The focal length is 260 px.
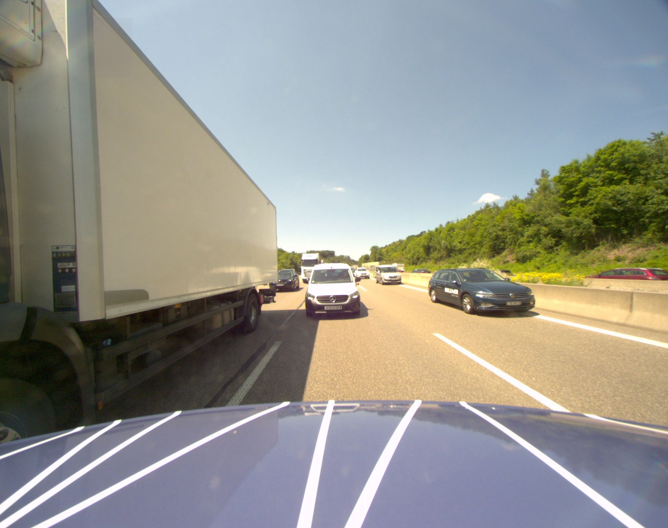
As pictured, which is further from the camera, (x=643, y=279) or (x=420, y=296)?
(x=643, y=279)

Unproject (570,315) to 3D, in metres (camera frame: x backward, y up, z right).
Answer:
(-7.24, -1.48, 6.69)

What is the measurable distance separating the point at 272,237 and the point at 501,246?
61.9 metres

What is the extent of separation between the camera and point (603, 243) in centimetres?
3671

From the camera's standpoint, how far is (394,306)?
10936 mm

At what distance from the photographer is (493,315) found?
831 cm

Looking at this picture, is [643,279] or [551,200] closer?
[643,279]

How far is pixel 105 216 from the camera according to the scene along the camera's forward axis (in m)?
2.29

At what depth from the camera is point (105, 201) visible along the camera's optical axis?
90.7 inches

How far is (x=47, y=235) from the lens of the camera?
2.07 meters

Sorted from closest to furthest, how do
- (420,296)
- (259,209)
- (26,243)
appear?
(26,243) → (259,209) → (420,296)

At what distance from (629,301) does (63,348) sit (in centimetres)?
982

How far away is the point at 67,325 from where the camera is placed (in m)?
2.02

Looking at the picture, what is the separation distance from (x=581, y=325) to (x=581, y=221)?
41974 mm

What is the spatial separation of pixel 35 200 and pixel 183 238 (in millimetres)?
1488

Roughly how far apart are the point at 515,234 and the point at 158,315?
191 feet

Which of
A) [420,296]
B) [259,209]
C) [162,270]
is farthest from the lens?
[420,296]

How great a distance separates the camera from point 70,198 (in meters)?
2.03

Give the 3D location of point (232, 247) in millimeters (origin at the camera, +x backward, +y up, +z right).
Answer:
(-5220, 332, -2075)

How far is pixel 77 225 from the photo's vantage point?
2.04m

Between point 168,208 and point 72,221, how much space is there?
3.95 ft

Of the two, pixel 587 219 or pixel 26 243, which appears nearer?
pixel 26 243

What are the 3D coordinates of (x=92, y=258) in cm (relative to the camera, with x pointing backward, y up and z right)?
(-215, 4, -204)
